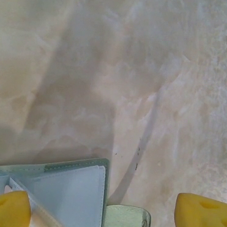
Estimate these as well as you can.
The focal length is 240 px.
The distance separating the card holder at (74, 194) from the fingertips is 7.2 cm.
